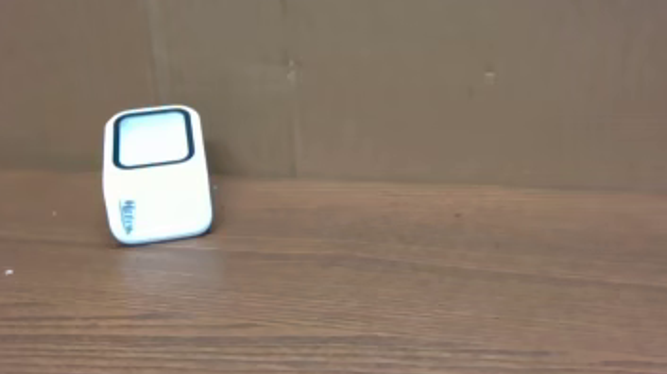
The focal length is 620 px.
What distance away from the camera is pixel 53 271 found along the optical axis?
498mm

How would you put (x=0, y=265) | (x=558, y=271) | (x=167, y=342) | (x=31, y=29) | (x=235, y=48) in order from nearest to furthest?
(x=167, y=342)
(x=558, y=271)
(x=0, y=265)
(x=235, y=48)
(x=31, y=29)

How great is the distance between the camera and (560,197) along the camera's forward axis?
0.593 meters

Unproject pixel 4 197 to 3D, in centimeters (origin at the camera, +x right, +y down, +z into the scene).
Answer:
(-35.4, 1.1, 64.4)

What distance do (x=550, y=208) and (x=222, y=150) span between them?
343 millimetres

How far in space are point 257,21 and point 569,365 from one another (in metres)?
0.416

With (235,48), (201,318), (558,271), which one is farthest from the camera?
(235,48)

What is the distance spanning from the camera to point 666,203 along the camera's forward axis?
0.573 m

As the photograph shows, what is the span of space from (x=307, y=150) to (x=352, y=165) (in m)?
0.051

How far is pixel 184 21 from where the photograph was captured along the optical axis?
0.618 metres

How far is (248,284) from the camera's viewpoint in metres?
0.470

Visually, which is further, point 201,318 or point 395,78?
point 395,78

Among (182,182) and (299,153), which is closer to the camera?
(182,182)

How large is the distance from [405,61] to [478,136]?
104 mm

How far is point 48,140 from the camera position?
28.11 inches

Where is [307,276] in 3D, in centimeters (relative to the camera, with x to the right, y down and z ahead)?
(-2.1, 7.0, 47.9)

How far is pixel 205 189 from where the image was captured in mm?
530

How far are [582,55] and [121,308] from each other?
17.54 inches

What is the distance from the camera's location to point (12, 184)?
2.222 ft

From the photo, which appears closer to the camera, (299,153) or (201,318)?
(201,318)

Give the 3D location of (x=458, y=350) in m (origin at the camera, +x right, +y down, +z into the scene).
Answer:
(0.079, 0.104, 0.392)

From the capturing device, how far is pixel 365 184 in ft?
2.094

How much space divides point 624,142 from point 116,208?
0.465 metres
